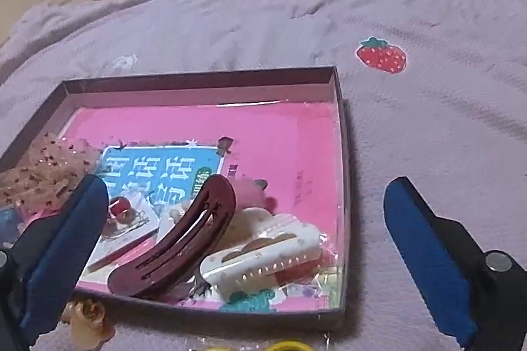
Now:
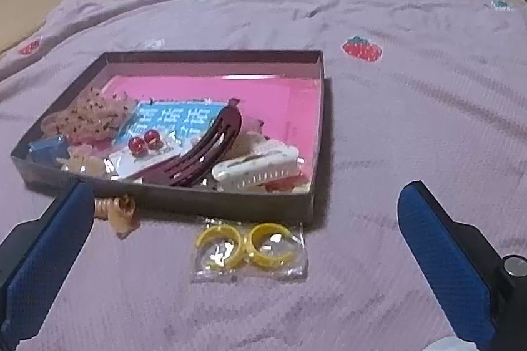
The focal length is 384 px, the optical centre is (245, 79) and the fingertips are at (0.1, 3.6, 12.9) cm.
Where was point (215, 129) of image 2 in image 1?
[201, 206]
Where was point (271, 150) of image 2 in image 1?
[280, 232]
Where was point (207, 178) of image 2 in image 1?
[195, 276]
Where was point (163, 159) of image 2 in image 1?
[136, 237]
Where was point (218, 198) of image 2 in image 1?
[210, 316]
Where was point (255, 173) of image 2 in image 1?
[260, 266]
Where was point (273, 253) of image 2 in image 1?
out of view
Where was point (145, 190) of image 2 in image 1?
[113, 301]
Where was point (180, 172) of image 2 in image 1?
[158, 269]
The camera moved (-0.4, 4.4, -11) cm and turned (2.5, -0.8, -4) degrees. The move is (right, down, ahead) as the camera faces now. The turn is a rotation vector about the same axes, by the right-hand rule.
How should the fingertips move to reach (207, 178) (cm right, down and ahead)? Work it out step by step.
Match in image 1: (195, 276)
Lens distortion: too large to triangulate
Depth: about 32.4 cm
Right of the camera: about -3.3 cm
Down from the camera: about 8.6 cm
From the fingertips = (right, down, depth) - fingertips = (-3.3, 8.6, 32.4) - (0.1, 3.6, 12.9) = (-3.4, 5.0, 19.5) cm
Would the fingertips close on that exact spot? no
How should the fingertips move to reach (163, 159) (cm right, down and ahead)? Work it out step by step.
Match in image 1: (136, 237)
Lens distortion: too large to triangulate
Depth: about 36.4 cm
Right of the camera: about -8.0 cm
Down from the camera: about 7.8 cm
From the fingertips = (right, down, depth) - fingertips = (-8.0, 7.8, 36.4) - (0.1, 3.6, 12.9) = (-8.1, 4.2, 23.5) cm
Would the fingertips close on that exact spot? no
